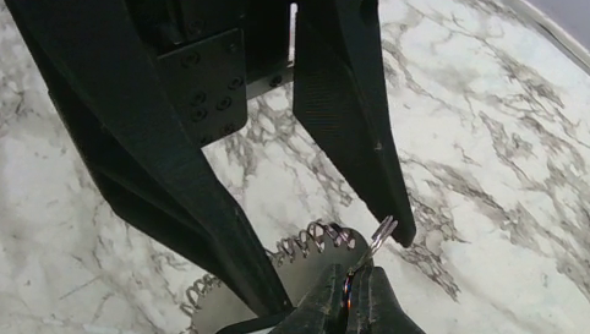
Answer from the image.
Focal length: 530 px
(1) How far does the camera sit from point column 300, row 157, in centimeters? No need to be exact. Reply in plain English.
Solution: Looking through the camera, point column 300, row 157 is about 49 cm away.
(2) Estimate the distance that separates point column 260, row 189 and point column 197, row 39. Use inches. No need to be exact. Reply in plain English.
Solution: A string stretched from point column 260, row 189 to point column 197, row 39 would measure 12 in.
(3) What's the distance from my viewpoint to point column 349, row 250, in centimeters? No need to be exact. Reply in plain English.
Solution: Relative to the camera, point column 349, row 250 sits at a depth of 16 cm.
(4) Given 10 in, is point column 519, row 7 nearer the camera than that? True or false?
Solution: false
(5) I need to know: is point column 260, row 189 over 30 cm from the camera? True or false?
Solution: true
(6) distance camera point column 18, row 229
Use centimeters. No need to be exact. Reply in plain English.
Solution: Measured from the camera, point column 18, row 229 is 44 cm away.
